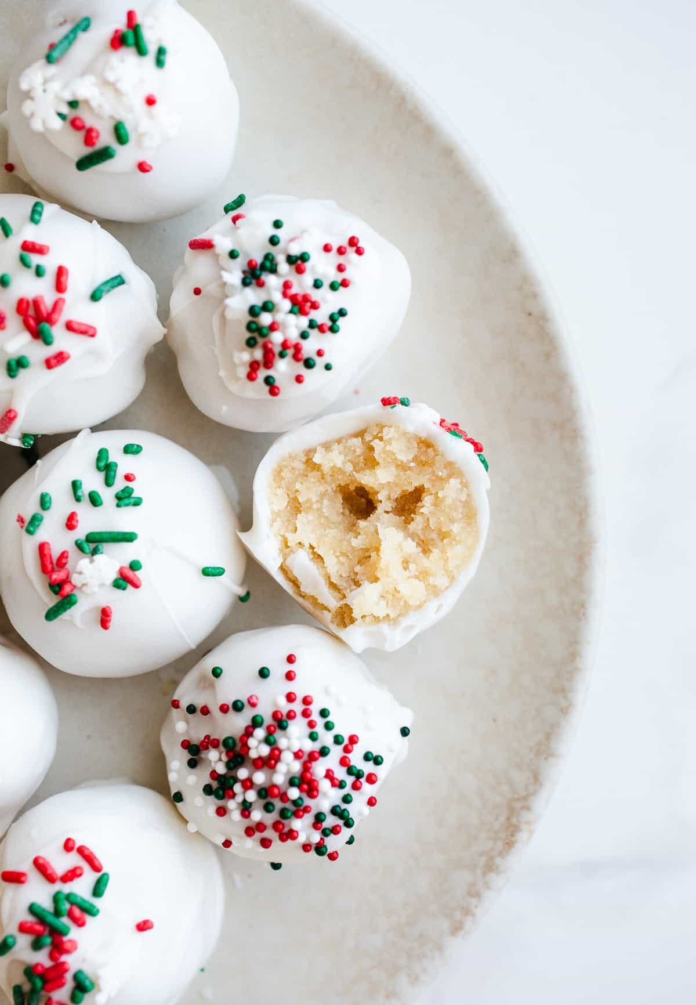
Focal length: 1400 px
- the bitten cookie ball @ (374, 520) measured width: 3 cm.
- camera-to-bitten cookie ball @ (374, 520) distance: 19 cm.
